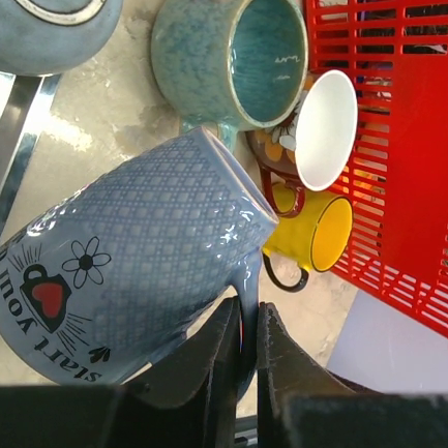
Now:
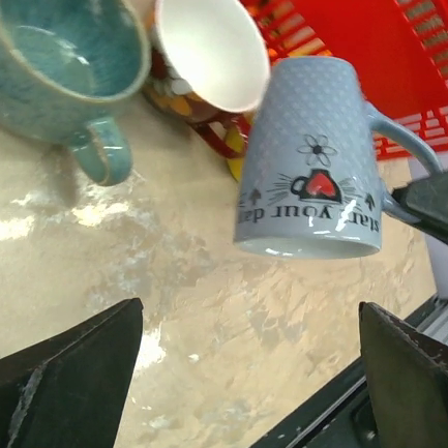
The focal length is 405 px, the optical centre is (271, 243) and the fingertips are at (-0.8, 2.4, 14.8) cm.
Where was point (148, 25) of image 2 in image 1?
[303, 88]
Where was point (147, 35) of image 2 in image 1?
[299, 95]
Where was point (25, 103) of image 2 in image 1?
[197, 79]
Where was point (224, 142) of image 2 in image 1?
[271, 189]
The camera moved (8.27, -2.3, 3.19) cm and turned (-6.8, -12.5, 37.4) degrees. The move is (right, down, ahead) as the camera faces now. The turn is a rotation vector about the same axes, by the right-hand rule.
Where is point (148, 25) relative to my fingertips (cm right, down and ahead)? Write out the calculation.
In image 1: (303, 88)
Lens distortion: small
Corrected for the turn = (303, 88) rotated by (6.8, 12.5, -37.4) degrees = (267, 15)
Disparity in x = 267 - 148 = 119 px
Pixels from centre = 267 - 271 = -4 px
Depth = (focal length * move right - pixels from centre * move ahead) / disparity = (405 * 8.27 - (-4) * 3.19) / 119 = (3349.35 - (-12.76)) / 119 = 3362.11 / 119 = 28.3 cm
Right of the camera ≈ -8.7 cm
Down from the camera ≈ -15.5 cm
Offset = (right, down, depth) - fingertips = (-8.7, -15.5, 28.3) - (-0.8, 2.4, 14.8) = (-7.9, -17.9, 13.5) cm
Would closing now pinch that exact spot? no
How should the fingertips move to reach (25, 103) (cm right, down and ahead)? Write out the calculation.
In image 1: (197, 79)
Lens distortion: small
Corrected for the turn = (197, 79) rotated by (6.8, 12.5, -37.4) degrees = (179, 85)
Disparity in x = 179 - 25 = 154 px
Pixels from centre = 179 - 271 = -92 px
Depth = (focal length * move right - pixels from centre * move ahead) / disparity = (405 * 8.27 - (-92) * 3.19) / 154 = (3349.35 - (-293.48)) / 154 = 3642.83 / 154 = 23.7 cm
Right of the camera ≈ -14.7 cm
Down from the camera ≈ -8.2 cm
Offset = (right, down, depth) - fingertips = (-14.7, -8.2, 23.7) - (-0.8, 2.4, 14.8) = (-13.9, -10.6, 8.9) cm
Would closing now pinch that exact spot? no
